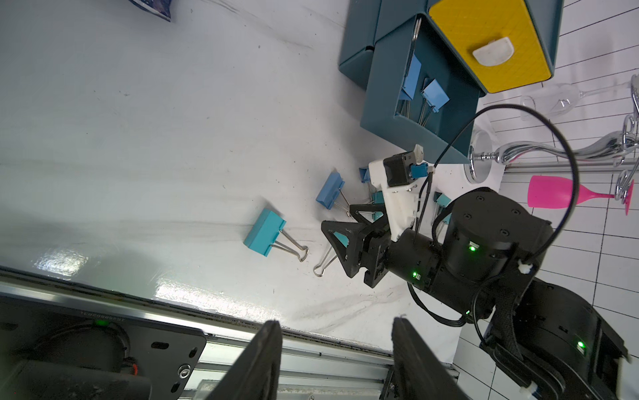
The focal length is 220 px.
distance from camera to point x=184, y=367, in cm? Roughly 25.4 centimetres from the viewpoint.
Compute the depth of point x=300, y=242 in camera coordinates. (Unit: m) Roughly 0.341 metres from the viewpoint.
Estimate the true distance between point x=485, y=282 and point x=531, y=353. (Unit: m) It's about 0.056 metres.
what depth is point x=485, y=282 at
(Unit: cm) About 19.5 centimetres from the camera.
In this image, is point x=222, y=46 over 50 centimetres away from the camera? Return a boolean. false
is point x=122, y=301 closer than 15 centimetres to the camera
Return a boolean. false
